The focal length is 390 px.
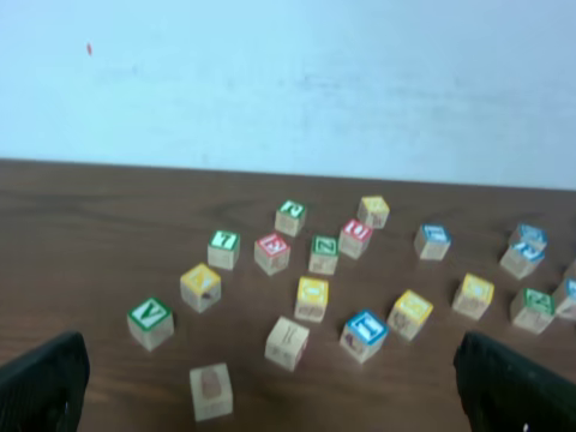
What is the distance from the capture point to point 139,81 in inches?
19.90

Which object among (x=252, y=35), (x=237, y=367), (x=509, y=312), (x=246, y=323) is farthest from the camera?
(x=252, y=35)

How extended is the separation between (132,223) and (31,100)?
9.00 inches

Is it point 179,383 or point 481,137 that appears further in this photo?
point 481,137

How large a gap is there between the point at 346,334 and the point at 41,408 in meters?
0.322

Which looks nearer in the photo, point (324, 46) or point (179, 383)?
point (179, 383)

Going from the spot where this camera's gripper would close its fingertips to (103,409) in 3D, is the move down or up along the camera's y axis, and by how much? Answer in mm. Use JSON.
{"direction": "down", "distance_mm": 126}

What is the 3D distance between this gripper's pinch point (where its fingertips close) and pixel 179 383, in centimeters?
28.1

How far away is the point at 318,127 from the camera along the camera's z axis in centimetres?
56.6

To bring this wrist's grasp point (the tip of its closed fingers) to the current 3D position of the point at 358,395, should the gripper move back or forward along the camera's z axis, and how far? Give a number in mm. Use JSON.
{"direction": "forward", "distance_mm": 254}

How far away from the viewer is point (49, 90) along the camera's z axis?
0.504 m

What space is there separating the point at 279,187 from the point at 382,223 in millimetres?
157

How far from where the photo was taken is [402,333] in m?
0.402

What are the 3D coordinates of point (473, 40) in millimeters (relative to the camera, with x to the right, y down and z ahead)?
(234, -223, 503)

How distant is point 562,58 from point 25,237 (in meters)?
0.716

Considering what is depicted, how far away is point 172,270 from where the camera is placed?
43.4 centimetres

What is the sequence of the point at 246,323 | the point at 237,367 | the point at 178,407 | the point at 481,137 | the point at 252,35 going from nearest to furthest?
the point at 178,407 < the point at 237,367 < the point at 246,323 < the point at 252,35 < the point at 481,137

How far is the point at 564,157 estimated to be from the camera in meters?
0.628

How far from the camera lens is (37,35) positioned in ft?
1.514

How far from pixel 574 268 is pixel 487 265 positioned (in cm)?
9.5

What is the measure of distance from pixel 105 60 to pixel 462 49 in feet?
1.507

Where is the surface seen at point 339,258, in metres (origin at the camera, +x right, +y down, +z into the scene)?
(0.061, 0.052, 0.478)

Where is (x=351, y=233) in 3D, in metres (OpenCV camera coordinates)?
(0.074, 0.021, 0.470)

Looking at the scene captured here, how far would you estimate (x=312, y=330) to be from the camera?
39.6cm

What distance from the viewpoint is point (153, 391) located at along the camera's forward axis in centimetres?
32.8

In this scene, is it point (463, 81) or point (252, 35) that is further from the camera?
point (463, 81)

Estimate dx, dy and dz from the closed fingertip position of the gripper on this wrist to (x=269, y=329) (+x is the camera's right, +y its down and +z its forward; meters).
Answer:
(-0.014, 0.080, 0.296)
